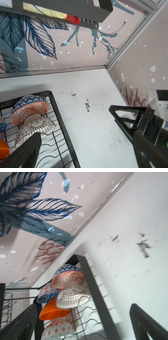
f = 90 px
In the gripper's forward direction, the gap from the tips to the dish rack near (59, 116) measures 201 millimeters.
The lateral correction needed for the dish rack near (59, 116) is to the left.
